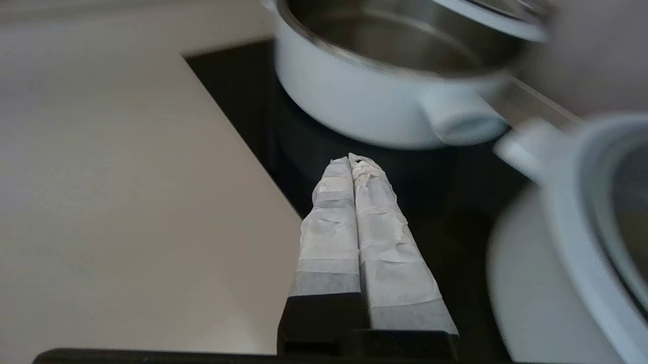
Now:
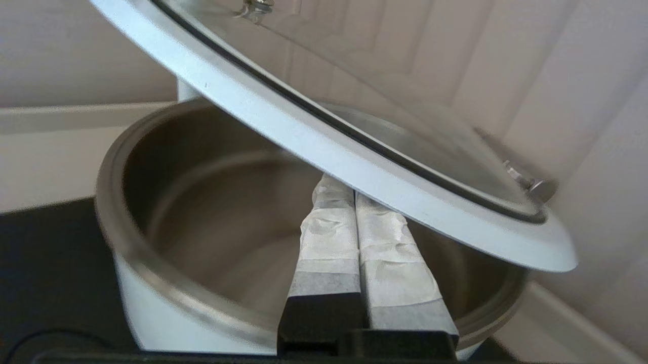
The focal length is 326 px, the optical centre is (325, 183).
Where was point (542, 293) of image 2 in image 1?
[534, 92]
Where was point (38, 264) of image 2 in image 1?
[230, 72]
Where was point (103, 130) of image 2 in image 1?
out of view
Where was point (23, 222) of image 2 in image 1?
[207, 53]
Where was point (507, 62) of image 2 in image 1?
out of view
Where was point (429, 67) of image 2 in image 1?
out of view
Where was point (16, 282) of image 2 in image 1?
[225, 80]
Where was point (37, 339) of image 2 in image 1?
[251, 101]
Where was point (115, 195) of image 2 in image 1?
[289, 15]
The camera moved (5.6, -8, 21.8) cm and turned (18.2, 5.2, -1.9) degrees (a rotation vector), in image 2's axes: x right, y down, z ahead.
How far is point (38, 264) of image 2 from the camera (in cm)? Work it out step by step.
In image 1: (230, 72)
Lens distortion: small
Corrected for the turn = (230, 72) rotated by (-18.2, -5.2, 1.9) degrees = (205, 175)
Disparity in x = 205 - 38 = 167 px
Pixels from centre = 205 - 325 = -120 px
Depth = (focal length * move right - pixels from centre * move ahead) / disparity = (326 * 5.6 - (-120) * 21.8) / 167 = (1825.6 - (-2616)) / 167 = 4441.6 / 167 = 26.6 cm
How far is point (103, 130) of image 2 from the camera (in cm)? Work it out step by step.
In image 1: out of view, so can't triangulate
Estimated depth ≈ 46.4 cm
